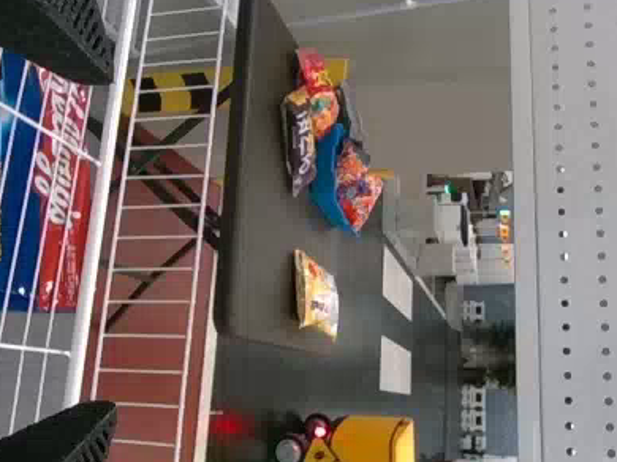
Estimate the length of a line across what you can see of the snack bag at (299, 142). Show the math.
Real size ≈ 23.5 cm
Edge pixels: (295, 92), (303, 188)
Size in the image = √((303 - 295)² + (188 - 92)²) = 96 px
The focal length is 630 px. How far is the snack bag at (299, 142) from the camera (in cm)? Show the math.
Distance = focal length × real size / size in the image = 630 × 23.5 / 96 = 154.2 cm
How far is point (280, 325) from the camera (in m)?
1.420
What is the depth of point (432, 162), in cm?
232.7
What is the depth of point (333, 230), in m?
1.842
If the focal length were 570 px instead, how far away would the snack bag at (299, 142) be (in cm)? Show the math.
Distance = focal length × real size / size in the image = 570 × 23.5 / 96 = 139.5 cm
